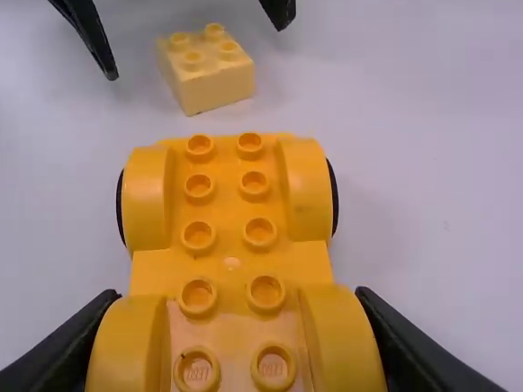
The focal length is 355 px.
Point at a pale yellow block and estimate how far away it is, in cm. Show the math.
Position in the image: (208, 78)
Opposite edges: (167, 80), (247, 54)
Apparent span = sqrt((247 - 167)^2 + (80 - 54)^2) = 84 px
True span ≈ 3.7 cm
Distance from the camera = focal length * true span / apparent span = 355 * 3.7 / 84 = 15.6 cm
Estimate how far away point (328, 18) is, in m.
0.207
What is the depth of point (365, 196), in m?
0.126
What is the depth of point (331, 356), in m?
0.068
